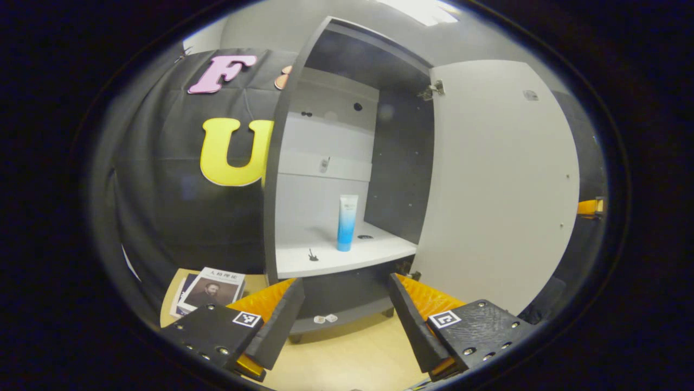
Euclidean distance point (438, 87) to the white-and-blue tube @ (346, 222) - 45.4 cm
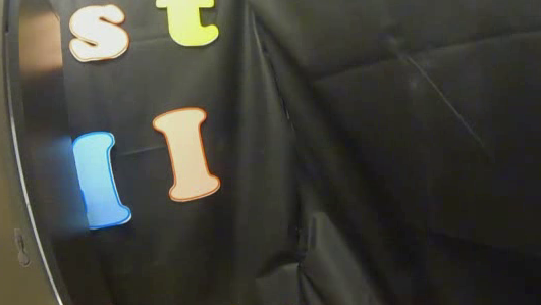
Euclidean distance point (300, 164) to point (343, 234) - 29.8 cm
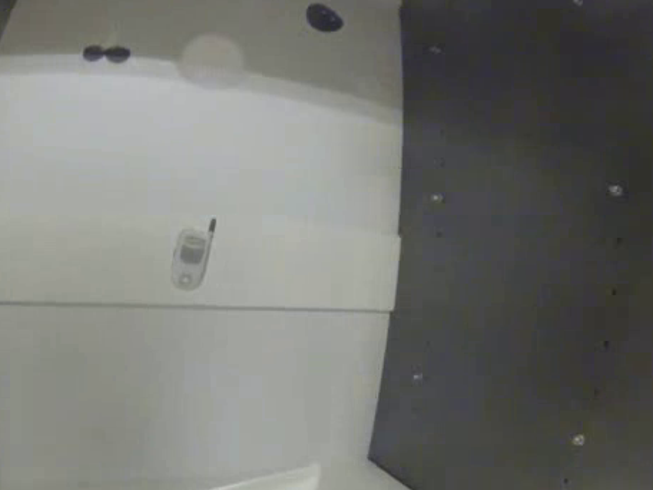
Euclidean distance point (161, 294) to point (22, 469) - 18.6 cm
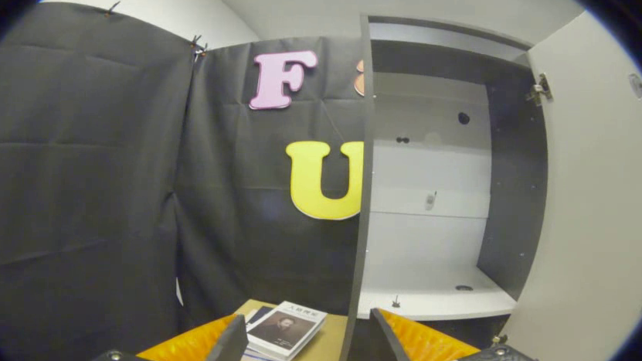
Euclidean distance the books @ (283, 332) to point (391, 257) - 37.7 cm
